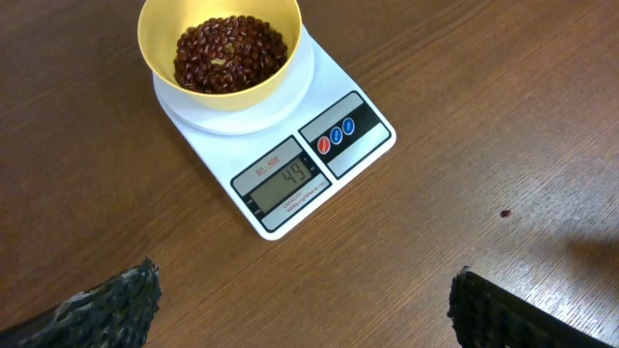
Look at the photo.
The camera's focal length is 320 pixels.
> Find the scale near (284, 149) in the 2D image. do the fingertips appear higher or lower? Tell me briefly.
The fingertips are lower in the 2D image.
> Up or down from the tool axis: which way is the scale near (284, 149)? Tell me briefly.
Move down.
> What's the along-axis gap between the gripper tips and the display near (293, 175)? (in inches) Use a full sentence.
Along the tool axis, the display near (293, 175) sits beyond the tool tip by 6.7 in.
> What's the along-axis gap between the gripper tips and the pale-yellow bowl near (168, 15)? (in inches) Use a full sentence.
Along the tool axis, the pale-yellow bowl near (168, 15) sits beyond the tool tip by 8.2 in.
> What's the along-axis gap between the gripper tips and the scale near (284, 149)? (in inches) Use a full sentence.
Along the tool axis, the scale near (284, 149) sits beyond the tool tip by 7.2 in.
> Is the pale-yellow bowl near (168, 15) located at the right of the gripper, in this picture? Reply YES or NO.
NO
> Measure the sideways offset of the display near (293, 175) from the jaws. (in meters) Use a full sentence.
Relative to the jaws, the side-to-side position of the display near (293, 175) is 0.014 m left.
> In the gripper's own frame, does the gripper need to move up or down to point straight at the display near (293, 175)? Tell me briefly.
Move the gripper down.
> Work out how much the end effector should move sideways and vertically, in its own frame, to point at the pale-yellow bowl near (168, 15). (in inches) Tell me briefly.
You'd move 4.4 in left and 3.0 in up.
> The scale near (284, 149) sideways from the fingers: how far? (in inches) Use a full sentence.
Laterally, the scale near (284, 149) lies away from the gripper tips by 0.8 in left.
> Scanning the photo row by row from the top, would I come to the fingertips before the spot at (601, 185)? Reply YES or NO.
NO.
